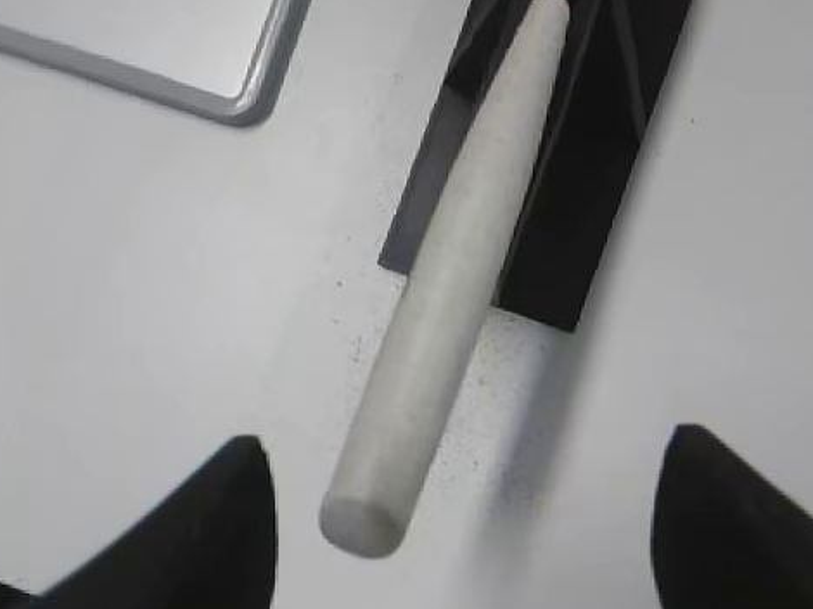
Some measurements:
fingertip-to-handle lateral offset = left: 6 millimeters
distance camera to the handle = 170 millimeters
